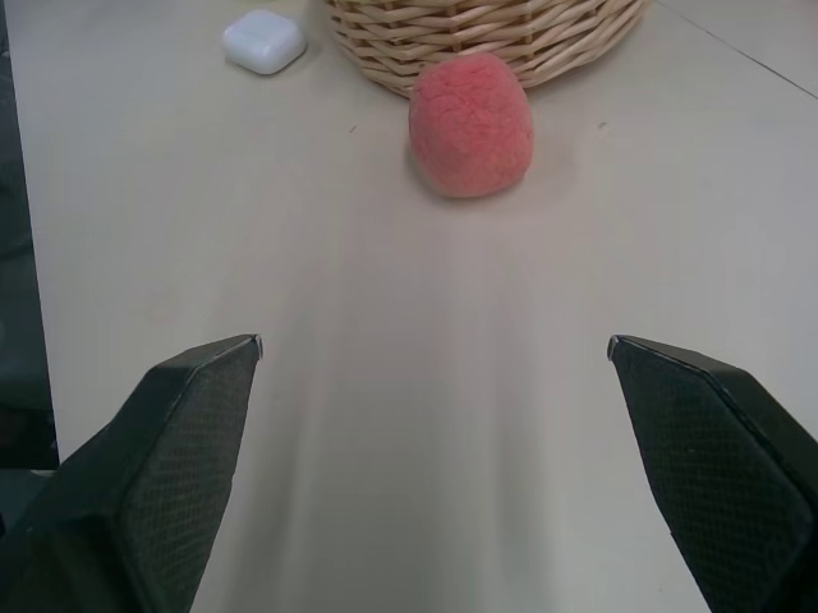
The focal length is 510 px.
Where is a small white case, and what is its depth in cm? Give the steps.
Location: (262, 41)
Endpoints: (235, 62), (292, 22)
Size in the image = √((292 - 235)² + (62 - 22)²) = 70 px
Actual size ≈ 4.7 cm
Depth = focal length × actual size / size in the image = 510 × 4.7 / 70 = 34.2 cm
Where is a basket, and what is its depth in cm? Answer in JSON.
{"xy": [543, 38], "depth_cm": 24.8}
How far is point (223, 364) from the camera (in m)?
0.082
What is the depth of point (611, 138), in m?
0.256
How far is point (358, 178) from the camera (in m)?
0.269
